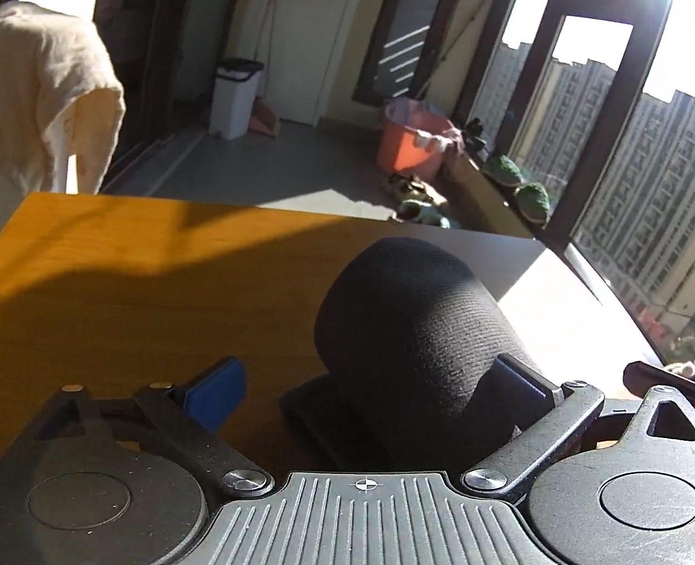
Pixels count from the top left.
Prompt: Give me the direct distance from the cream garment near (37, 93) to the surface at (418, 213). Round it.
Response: My estimate is 148 centimeters.

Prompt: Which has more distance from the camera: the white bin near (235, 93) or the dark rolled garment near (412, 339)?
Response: It would be the white bin.

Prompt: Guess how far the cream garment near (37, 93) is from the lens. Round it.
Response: About 26 centimeters.

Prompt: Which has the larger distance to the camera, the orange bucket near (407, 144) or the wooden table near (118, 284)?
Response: The orange bucket is farther.

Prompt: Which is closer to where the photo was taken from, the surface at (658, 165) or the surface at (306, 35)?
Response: The surface at (658, 165) is nearer the lens.

